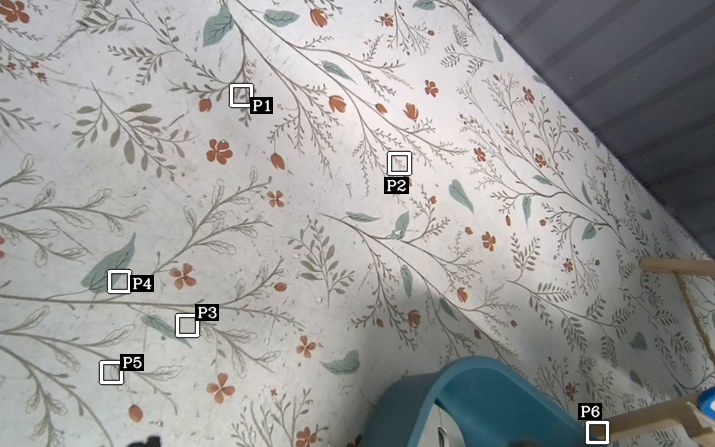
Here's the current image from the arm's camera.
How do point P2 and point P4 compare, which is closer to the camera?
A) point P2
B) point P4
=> B)
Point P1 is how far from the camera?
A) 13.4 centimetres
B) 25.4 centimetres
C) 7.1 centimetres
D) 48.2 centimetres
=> B)
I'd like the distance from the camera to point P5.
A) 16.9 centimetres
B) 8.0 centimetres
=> A)
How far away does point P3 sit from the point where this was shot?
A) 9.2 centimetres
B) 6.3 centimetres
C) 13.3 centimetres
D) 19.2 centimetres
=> D)
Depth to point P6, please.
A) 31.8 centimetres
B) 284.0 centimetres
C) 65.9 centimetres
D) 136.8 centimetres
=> A)
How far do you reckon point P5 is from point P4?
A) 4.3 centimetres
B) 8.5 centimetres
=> A)
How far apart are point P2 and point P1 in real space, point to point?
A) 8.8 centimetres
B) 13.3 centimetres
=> B)
